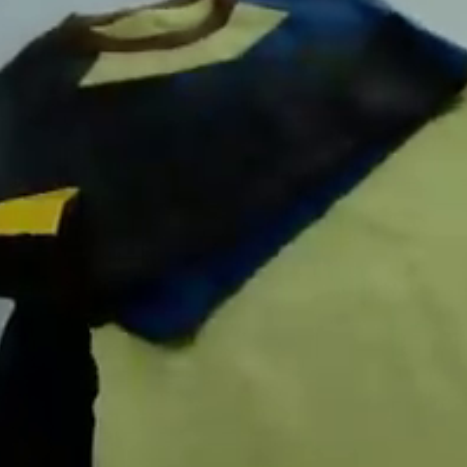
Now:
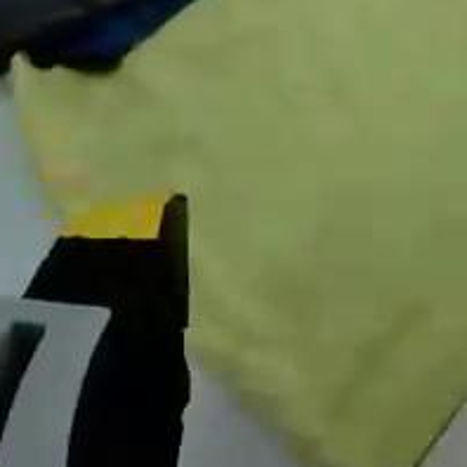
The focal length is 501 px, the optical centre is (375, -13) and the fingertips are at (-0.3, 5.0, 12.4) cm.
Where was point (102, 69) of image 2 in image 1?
[172, 341]
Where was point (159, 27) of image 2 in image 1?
[241, 283]
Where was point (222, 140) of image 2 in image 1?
[332, 464]
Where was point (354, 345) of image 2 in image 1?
out of view
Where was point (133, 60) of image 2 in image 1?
[211, 331]
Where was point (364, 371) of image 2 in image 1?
out of view
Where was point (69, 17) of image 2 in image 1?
[126, 268]
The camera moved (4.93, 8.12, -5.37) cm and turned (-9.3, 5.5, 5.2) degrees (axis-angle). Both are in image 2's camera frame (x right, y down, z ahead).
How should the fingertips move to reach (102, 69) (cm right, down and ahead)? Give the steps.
In image 1: (172, 341)
Lens distortion: too large to triangulate
Depth by eye ≈ 21.3 cm
Right of the camera ≈ -13.1 cm
Down from the camera ≈ 3.9 cm
From the fingertips = (right, down, depth) - fingertips = (-13.1, 3.9, 21.3) - (-0.3, 5.0, 12.4) = (-12.8, -1.1, 8.9) cm
Would closing now pinch that exact spot? no
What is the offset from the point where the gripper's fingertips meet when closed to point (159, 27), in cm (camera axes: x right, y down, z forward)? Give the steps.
In image 1: (241, 283)
Lens distortion: too large to triangulate
Depth by eye ≈ 24.5 cm
Right of the camera ≈ -11.3 cm
Down from the camera ≈ 2.1 cm
From the fingertips = (right, down, depth) - fingertips = (-11.3, 2.1, 24.5) - (-0.3, 5.0, 12.4) = (-11.0, -2.9, 12.1) cm
Would closing now pinch that exact spot? no
